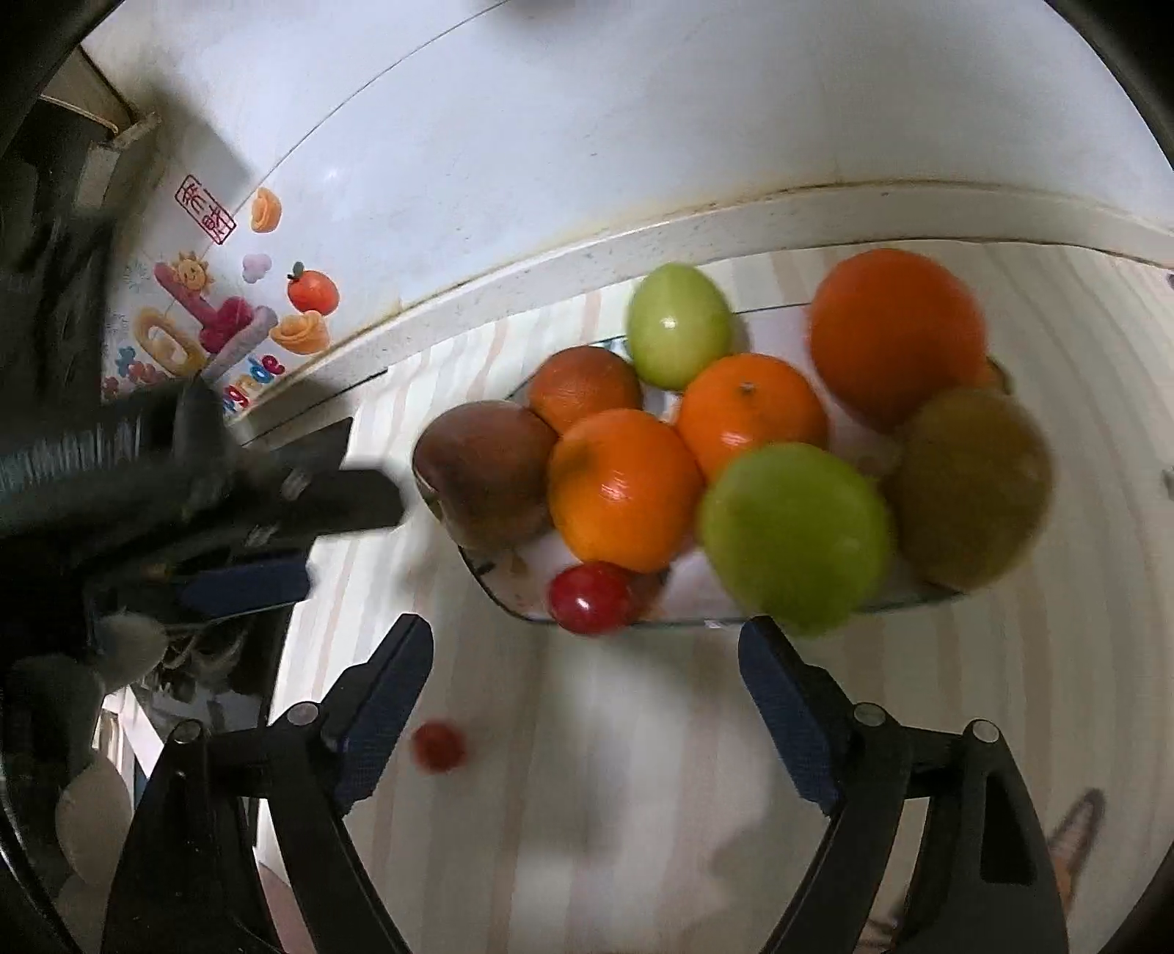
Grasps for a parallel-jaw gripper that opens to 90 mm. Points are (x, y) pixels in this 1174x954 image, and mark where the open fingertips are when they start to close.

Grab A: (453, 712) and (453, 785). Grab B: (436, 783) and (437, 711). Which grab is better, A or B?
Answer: B

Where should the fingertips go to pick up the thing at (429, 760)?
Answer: [[398, 746], [489, 749]]

